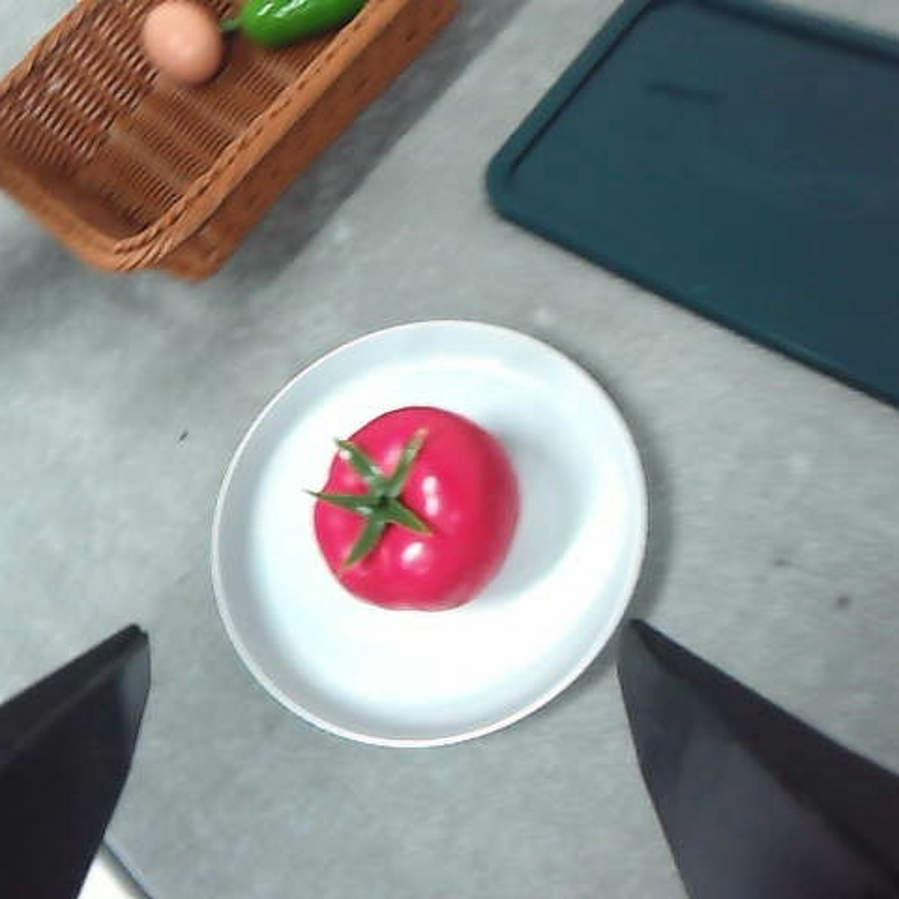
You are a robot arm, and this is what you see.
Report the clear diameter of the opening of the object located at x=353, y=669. 17.7 cm
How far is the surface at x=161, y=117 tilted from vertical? 89°
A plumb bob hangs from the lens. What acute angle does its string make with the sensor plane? 63°
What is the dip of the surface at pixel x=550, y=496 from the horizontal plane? 3°
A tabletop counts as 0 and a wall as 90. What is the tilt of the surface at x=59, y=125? 74°
